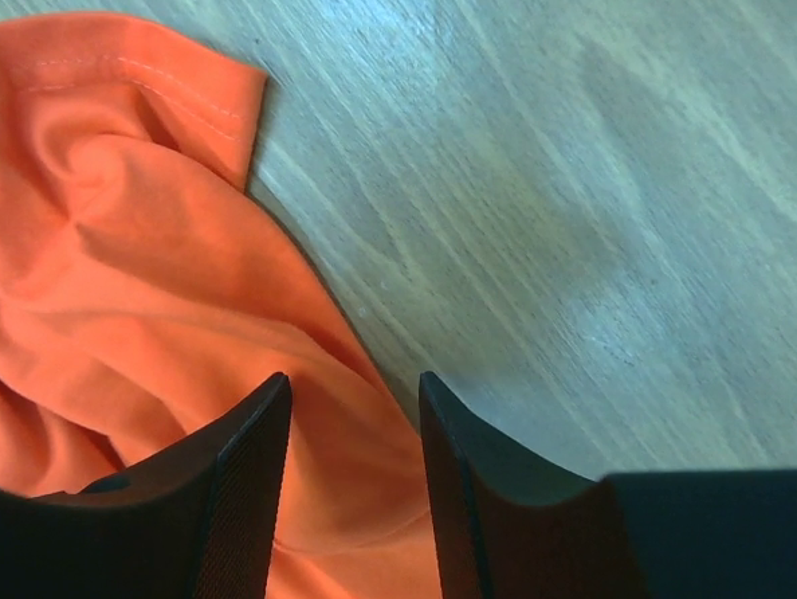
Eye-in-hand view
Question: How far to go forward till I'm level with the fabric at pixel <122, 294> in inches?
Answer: 0.8 in

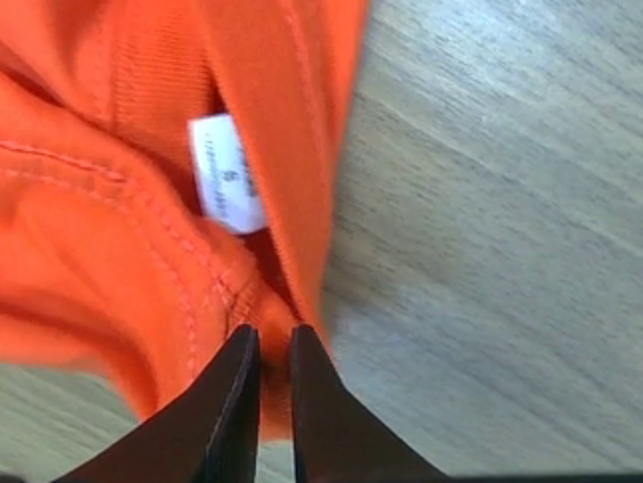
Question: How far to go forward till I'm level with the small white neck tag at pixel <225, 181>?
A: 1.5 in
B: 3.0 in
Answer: A

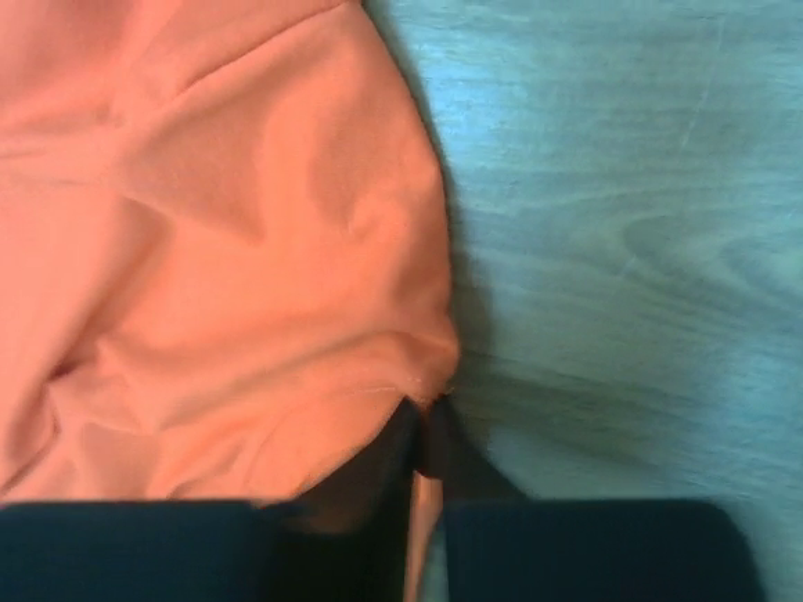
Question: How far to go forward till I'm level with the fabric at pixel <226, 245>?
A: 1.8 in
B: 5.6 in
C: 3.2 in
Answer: A

